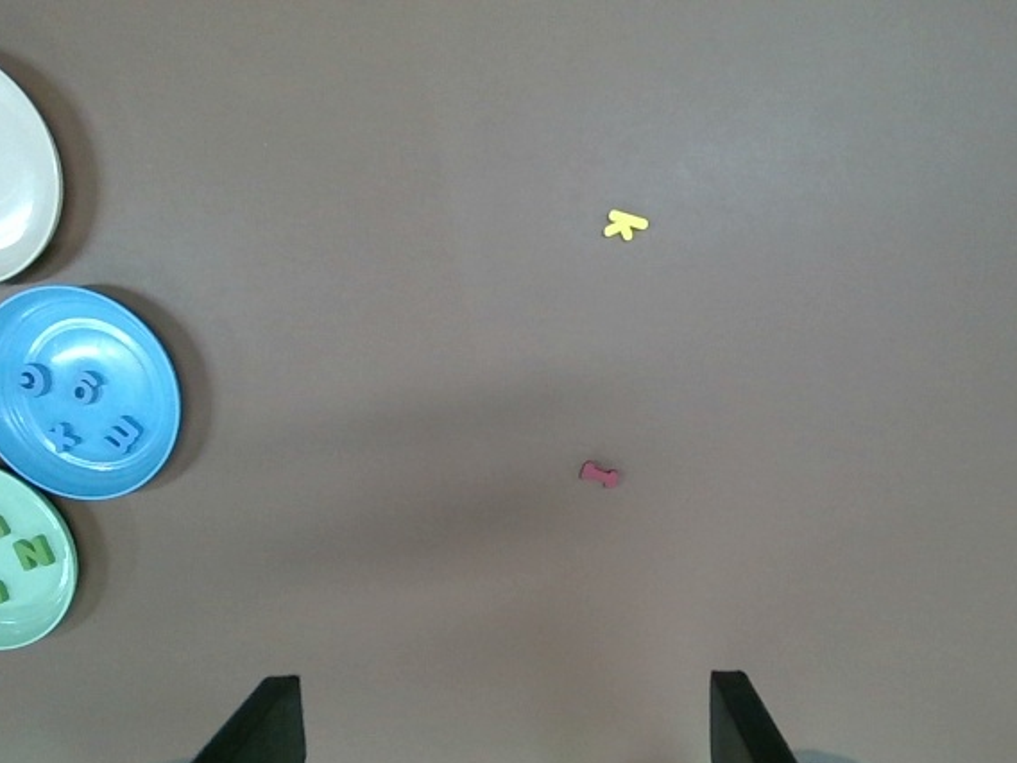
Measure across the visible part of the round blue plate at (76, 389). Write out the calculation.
True size ≈ 19.4 cm
Edge pixels: (77, 289), (77, 497)
Size in the image = 497 - 289 = 208 px
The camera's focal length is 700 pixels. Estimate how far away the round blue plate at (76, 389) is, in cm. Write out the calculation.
Depth = focal length * true size / size in the image = 700 * 19.4 / 208 = 65.3 cm
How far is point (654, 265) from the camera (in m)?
0.59
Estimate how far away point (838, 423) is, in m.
0.61
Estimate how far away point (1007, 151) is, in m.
0.55
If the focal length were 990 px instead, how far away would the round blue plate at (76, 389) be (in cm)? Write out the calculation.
Depth = focal length * true size / size in the image = 990 * 19.4 / 208 = 92.3 cm
